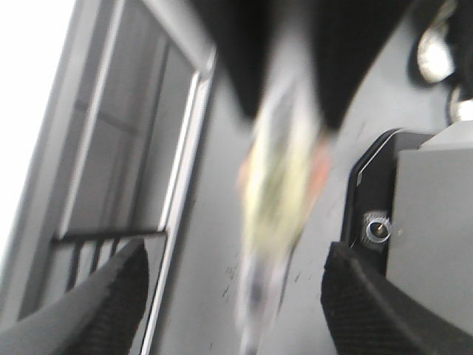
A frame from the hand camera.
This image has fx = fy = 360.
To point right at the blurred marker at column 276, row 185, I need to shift 0.4 in to the right and 1.3 in up.
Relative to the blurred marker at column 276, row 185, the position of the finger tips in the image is lower.
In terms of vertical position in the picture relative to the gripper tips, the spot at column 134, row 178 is further up.
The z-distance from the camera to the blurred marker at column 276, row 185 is 3.6 in.
